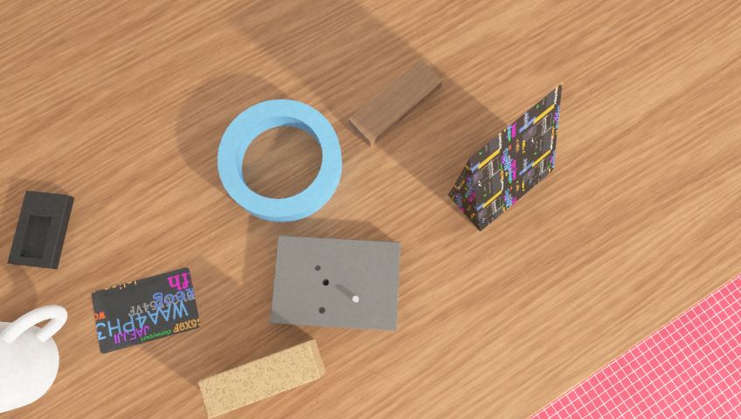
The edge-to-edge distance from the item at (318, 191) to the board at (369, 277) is 1.4 centimeters.
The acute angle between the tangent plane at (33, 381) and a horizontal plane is 88°.
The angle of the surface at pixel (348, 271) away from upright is 90°.
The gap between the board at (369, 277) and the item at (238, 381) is 1.1 centimeters.
